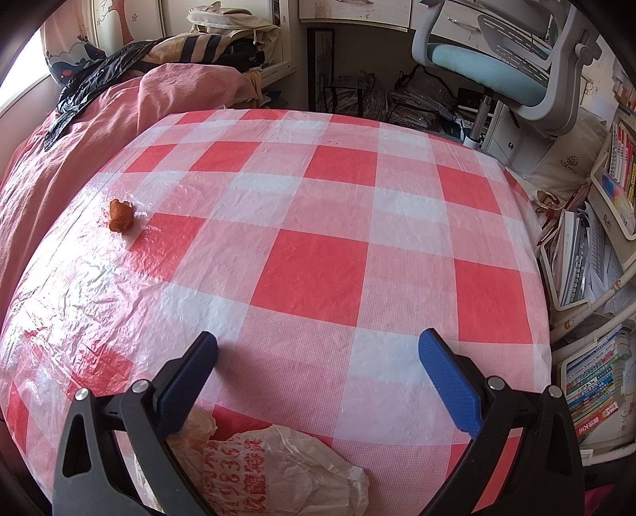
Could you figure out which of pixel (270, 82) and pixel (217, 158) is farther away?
The more distant is pixel (270, 82).
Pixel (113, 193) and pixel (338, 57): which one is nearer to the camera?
Pixel (113, 193) is the nearer one.
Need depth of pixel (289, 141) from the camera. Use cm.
I'd estimate 21.5cm.
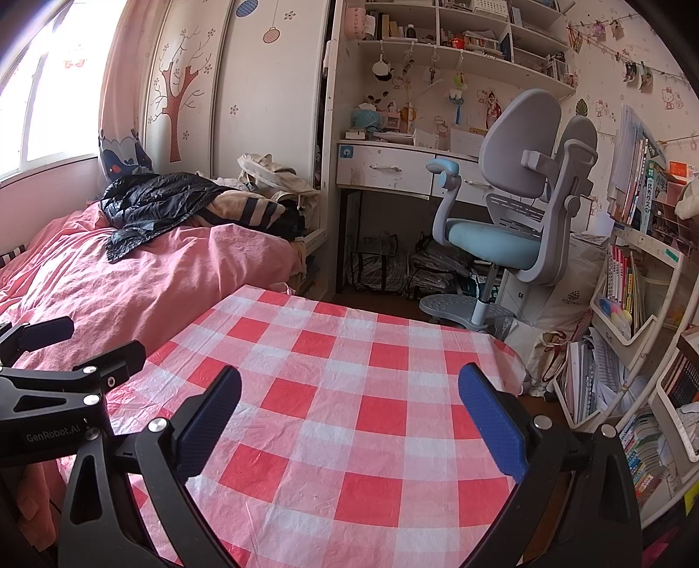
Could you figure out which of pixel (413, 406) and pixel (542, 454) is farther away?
The more distant is pixel (413, 406).
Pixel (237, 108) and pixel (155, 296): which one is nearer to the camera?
Pixel (155, 296) is the nearer one.
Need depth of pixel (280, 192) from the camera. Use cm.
I'd estimate 95.1cm.
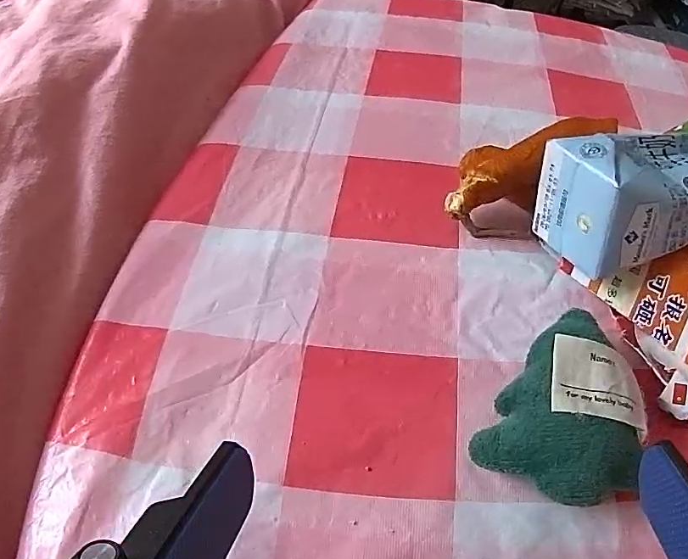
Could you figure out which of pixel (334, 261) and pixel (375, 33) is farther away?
The more distant is pixel (375, 33).
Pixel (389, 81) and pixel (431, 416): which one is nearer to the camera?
Pixel (431, 416) is the nearer one.
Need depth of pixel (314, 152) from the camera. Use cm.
I'd estimate 26.1cm.
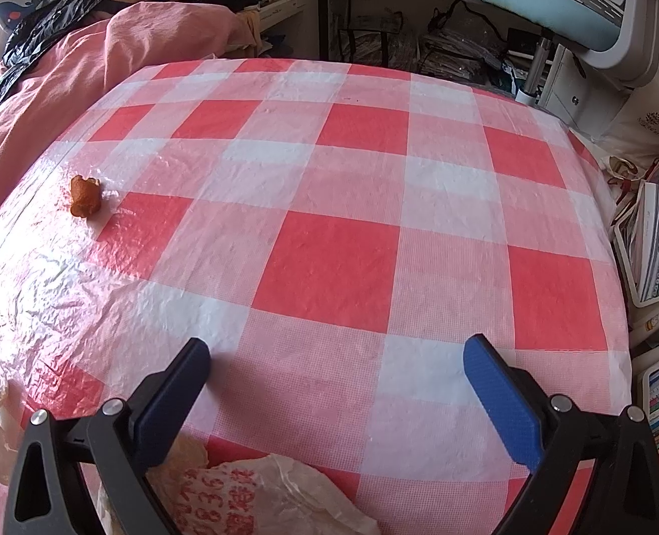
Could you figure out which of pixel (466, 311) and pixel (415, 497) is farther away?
The more distant is pixel (466, 311).
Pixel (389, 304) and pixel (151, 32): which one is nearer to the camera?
Pixel (389, 304) is the nearer one.
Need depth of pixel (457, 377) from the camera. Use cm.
I'd estimate 10.5cm.
